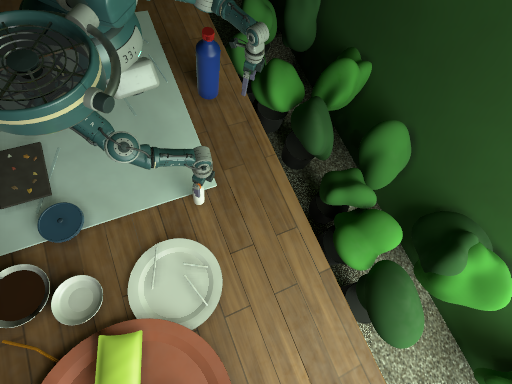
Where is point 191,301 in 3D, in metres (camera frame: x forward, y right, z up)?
(1.093, -0.253, -0.429)

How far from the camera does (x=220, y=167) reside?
4.341 feet

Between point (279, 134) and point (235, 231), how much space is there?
129.4 cm

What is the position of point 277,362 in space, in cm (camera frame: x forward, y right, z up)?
(107.0, 8.3, -65.4)

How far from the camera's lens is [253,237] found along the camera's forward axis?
4.031 ft

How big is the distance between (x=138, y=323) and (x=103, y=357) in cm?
13.9

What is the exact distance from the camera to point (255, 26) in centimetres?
86.8

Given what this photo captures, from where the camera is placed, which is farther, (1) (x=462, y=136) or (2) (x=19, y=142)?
(1) (x=462, y=136)

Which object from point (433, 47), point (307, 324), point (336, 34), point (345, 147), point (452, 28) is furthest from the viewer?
point (345, 147)

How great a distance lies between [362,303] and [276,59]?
1598mm

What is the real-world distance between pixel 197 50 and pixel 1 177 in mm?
951

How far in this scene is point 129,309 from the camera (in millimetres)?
1053

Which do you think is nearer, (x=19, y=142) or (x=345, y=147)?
(x=19, y=142)

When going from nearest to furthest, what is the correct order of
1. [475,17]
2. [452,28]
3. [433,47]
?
[475,17]
[452,28]
[433,47]

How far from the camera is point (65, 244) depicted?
1097 mm

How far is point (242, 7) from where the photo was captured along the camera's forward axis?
2.014 metres

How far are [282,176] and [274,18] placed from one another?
1510 mm

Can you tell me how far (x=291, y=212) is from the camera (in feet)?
4.265

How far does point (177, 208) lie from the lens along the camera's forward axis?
1220mm

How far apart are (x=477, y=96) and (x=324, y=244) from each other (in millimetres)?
1118

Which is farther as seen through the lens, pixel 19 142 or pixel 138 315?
pixel 19 142

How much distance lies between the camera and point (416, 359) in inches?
72.74

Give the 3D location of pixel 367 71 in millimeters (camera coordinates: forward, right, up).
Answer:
(1860, 744, 804)
